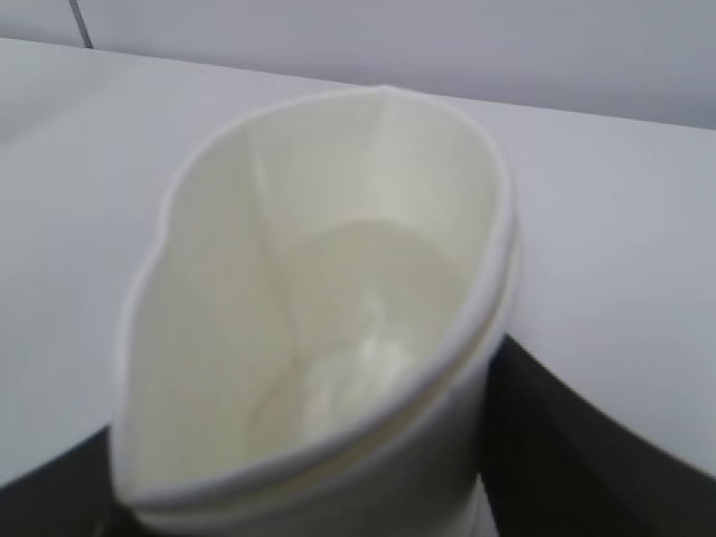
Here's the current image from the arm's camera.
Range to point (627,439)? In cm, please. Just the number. 7.5
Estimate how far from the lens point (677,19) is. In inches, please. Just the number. 9.7
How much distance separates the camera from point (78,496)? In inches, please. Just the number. 2.6
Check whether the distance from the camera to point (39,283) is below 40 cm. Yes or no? yes
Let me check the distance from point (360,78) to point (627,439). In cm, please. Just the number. 28.7
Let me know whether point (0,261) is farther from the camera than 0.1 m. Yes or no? yes
